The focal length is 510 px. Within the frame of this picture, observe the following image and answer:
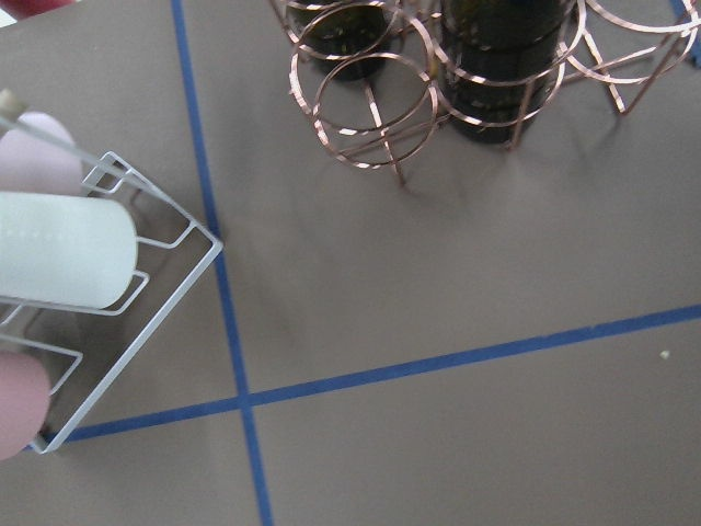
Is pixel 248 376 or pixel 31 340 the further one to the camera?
pixel 31 340

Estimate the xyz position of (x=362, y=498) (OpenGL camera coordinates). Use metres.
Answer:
(0.008, -0.169, -0.371)

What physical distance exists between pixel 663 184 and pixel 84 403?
18.84 inches

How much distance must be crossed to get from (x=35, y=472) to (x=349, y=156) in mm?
366

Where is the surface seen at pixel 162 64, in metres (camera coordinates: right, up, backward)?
(-0.169, 0.181, -0.457)

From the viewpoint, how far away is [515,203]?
0.385 m

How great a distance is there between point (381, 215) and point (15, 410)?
0.951ft

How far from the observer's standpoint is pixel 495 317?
37.5 centimetres

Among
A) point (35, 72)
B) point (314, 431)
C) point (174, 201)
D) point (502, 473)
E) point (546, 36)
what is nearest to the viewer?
point (546, 36)

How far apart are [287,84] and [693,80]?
31.5 centimetres

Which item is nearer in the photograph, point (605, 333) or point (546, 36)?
point (546, 36)

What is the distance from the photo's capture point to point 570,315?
36.7 centimetres

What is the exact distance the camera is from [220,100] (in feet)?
1.447

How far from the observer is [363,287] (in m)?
0.395

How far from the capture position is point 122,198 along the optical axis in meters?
0.442

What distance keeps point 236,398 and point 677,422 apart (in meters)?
0.316

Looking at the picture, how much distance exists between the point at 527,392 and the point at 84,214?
0.319 metres

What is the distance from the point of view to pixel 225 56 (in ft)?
1.467

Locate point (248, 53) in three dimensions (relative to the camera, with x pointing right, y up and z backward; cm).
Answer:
(-9.0, 18.5, -44.4)

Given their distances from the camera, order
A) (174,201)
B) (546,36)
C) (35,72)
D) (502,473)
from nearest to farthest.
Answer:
(546,36), (502,473), (174,201), (35,72)

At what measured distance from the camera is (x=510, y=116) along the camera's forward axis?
1.163 ft

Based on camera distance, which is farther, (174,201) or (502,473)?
(174,201)

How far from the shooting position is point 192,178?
0.434m
